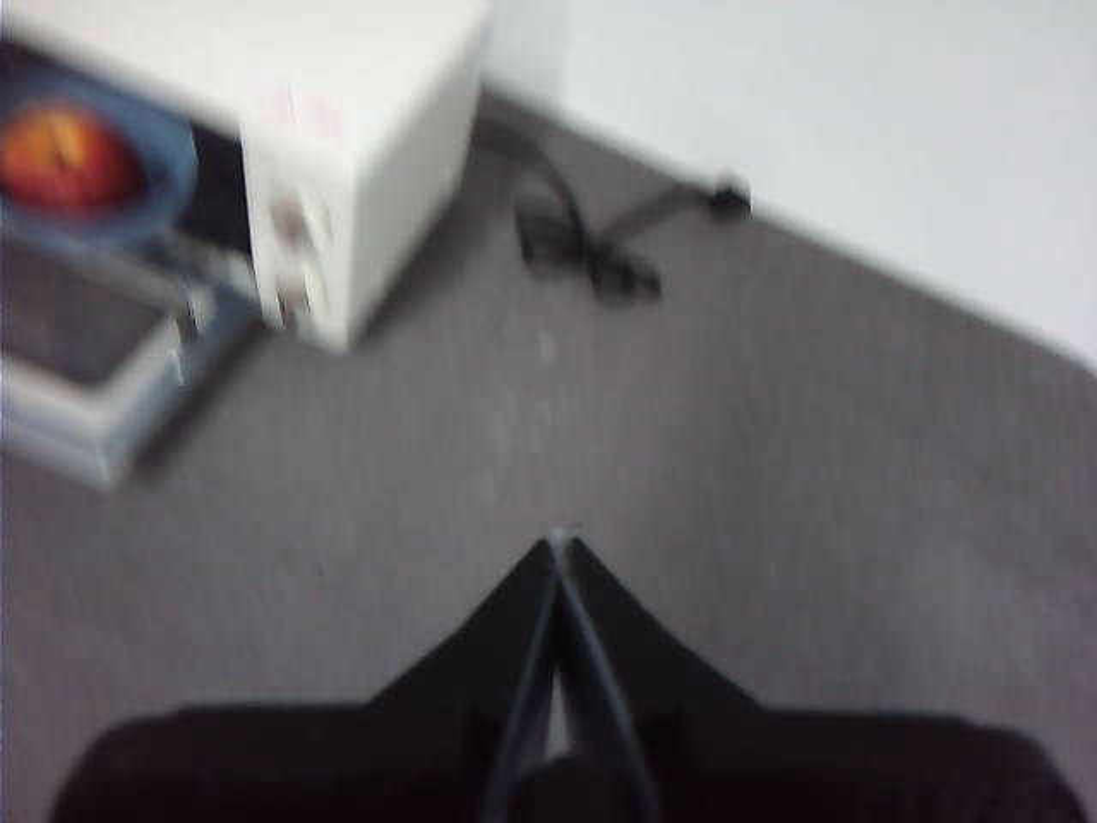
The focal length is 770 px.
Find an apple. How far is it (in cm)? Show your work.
Position in the image: (65, 162)
Opposite edges: (72, 105), (72, 215)
Size in pixels = 215 − 105 = 110 px
Real size ≈ 6.1 cm
Depth = focal length × real size ÷ size in pixels = 770 × 6.1 ÷ 110 = 42.7 cm
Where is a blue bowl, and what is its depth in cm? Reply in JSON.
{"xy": [161, 141], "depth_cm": 44.8}
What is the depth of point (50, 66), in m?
0.431
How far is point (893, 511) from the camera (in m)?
0.647
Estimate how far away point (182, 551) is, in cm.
47.7
